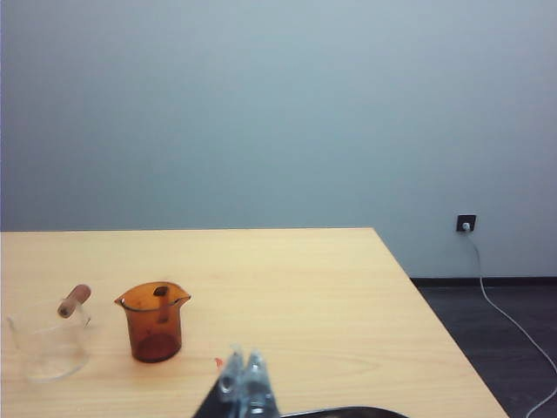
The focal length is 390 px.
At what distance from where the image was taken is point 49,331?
37.3 centimetres

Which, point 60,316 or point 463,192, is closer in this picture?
point 60,316

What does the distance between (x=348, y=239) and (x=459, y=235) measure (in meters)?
1.542

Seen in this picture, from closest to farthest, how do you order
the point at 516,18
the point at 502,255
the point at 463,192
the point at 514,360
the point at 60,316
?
the point at 60,316
the point at 514,360
the point at 516,18
the point at 463,192
the point at 502,255

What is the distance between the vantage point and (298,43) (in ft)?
5.298

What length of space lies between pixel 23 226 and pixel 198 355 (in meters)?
1.705

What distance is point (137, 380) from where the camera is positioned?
373 mm

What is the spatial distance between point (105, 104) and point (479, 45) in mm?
1593

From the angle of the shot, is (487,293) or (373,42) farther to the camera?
(487,293)

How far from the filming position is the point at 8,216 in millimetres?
1721

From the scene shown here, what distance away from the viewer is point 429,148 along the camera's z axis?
1856 mm

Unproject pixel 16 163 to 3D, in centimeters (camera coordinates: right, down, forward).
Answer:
(-111.2, -18.5, 165.3)

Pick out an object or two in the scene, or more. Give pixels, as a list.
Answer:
- brown beaker (155, 321)

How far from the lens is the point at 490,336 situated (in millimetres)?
1739

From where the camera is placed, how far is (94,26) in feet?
4.968

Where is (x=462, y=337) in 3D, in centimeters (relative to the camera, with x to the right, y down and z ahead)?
(78.2, 56.7, 173.9)

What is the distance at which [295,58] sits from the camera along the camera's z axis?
1.633 m

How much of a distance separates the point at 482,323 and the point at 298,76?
4.566ft
